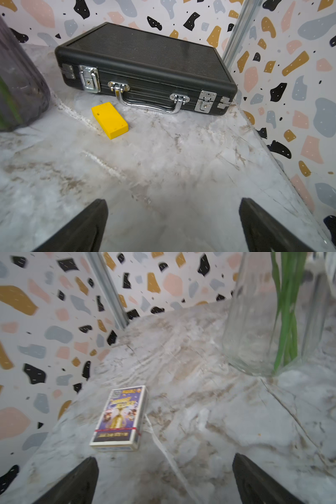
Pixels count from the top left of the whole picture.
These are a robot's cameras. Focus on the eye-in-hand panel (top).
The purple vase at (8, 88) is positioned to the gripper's left.
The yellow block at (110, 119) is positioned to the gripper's left.
